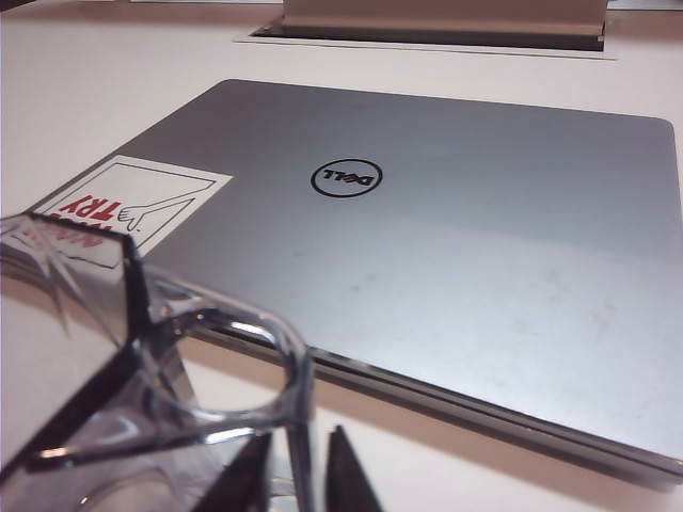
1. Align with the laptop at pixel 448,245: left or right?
right
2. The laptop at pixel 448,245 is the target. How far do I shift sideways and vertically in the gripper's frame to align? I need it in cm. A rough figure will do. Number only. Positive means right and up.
[5, -3]
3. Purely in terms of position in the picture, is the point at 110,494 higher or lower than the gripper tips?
lower
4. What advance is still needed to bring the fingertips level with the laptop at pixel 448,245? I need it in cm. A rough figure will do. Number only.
13
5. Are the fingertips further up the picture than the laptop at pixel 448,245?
no
